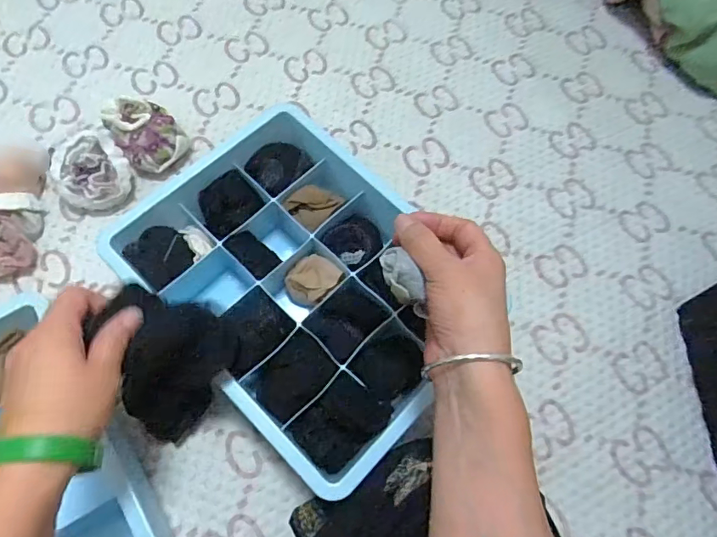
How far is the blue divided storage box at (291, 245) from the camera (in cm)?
45.2
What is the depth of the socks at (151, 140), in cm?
52.6
